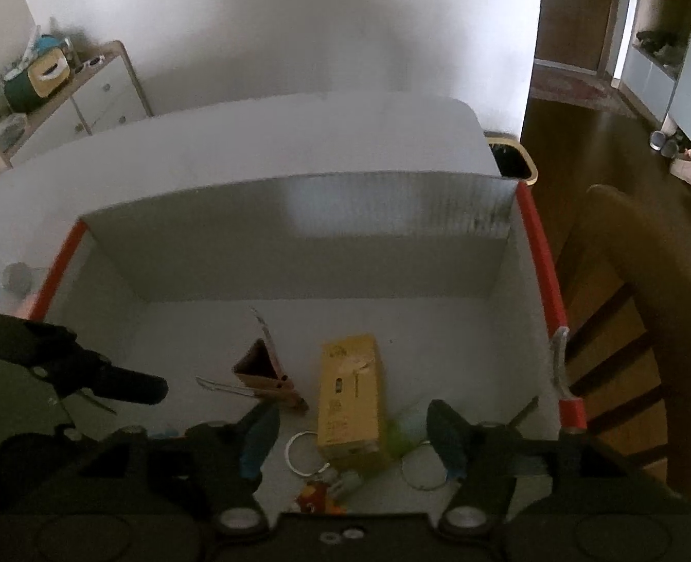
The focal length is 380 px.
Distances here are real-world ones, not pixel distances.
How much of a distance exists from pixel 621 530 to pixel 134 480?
88mm

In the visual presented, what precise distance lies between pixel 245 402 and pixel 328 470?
0.06 meters

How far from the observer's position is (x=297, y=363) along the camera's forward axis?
21.7cm

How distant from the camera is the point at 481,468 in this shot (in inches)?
2.67

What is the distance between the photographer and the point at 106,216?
199mm

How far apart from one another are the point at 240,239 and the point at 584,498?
207 mm

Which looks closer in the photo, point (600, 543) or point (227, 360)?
point (600, 543)

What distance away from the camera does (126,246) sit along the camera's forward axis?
0.720 ft

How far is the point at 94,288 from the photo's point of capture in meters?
0.21

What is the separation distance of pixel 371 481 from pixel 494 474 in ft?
0.42

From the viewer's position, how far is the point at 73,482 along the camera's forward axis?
5.2cm

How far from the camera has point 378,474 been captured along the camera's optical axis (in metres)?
0.18

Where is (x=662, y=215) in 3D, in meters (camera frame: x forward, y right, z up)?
(1.158, 1.307, 0.308)

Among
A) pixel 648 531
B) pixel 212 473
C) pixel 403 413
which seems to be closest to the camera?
pixel 648 531

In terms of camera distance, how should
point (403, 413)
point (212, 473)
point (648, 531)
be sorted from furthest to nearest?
point (403, 413), point (212, 473), point (648, 531)

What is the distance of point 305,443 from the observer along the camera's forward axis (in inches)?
7.42

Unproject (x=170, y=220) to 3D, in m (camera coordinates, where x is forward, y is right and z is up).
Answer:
(0.206, -0.103, 0.037)

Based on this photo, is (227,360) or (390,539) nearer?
(390,539)

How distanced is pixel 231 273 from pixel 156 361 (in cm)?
8.0

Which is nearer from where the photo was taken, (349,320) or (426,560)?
(426,560)

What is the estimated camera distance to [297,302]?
0.24m

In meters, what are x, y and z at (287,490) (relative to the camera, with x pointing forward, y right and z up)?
(0.173, -0.031, -0.107)

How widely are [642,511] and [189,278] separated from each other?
25.8 centimetres
